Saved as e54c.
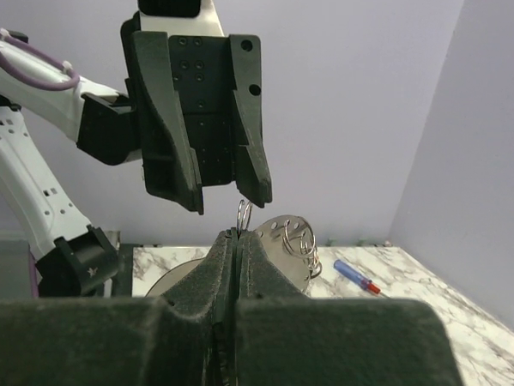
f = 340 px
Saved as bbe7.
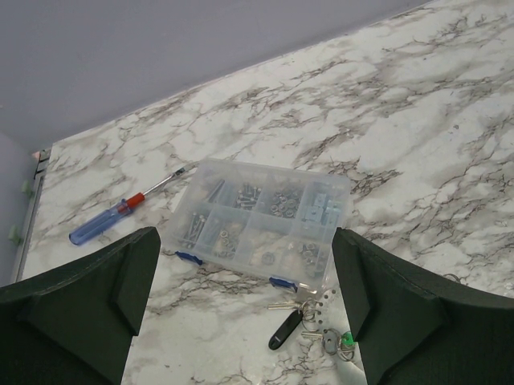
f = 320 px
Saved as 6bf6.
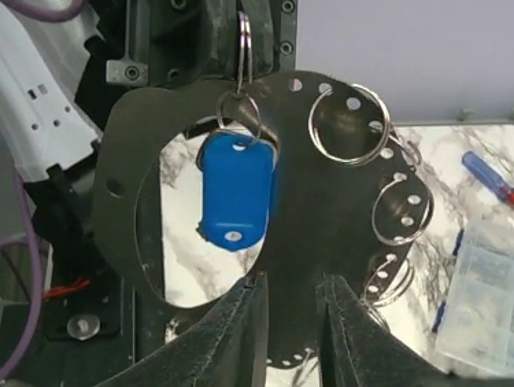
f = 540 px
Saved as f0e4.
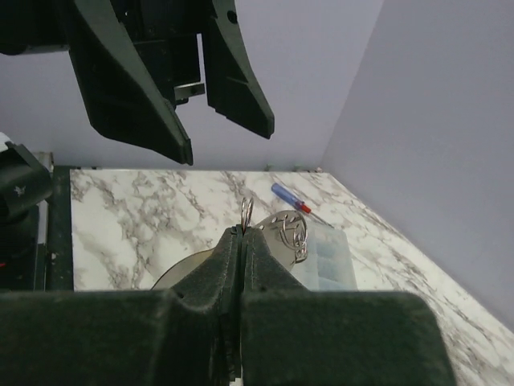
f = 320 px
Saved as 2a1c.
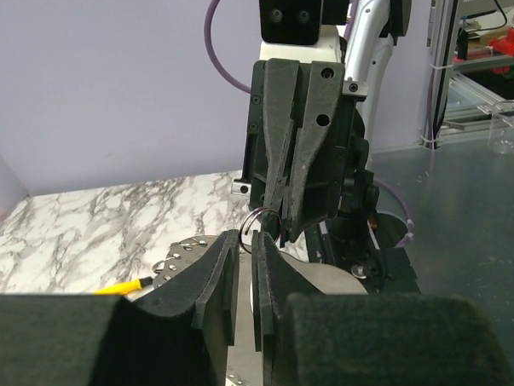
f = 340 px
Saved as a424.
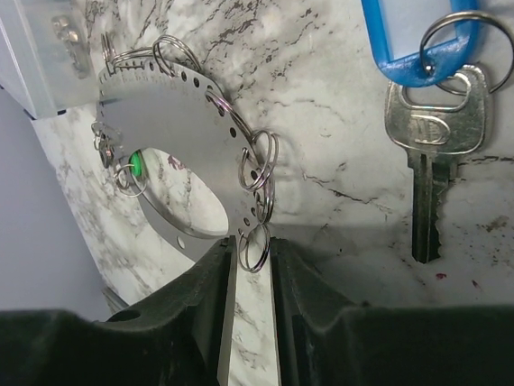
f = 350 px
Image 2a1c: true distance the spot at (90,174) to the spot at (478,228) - 87.5 cm
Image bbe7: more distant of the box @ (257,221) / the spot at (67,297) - The box @ (257,221)
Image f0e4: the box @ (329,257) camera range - 55.9 cm
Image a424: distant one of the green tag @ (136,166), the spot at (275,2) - The green tag @ (136,166)
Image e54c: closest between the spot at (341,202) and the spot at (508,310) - The spot at (508,310)
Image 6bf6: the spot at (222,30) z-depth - 15.3 cm
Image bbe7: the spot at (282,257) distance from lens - 33.0 cm
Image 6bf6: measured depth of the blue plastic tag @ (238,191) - 16.0 cm
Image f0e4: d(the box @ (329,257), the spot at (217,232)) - 21.0 cm
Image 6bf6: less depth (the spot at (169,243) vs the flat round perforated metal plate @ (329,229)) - The flat round perforated metal plate @ (329,229)
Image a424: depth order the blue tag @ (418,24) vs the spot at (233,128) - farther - The spot at (233,128)
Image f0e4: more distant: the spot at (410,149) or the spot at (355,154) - The spot at (355,154)
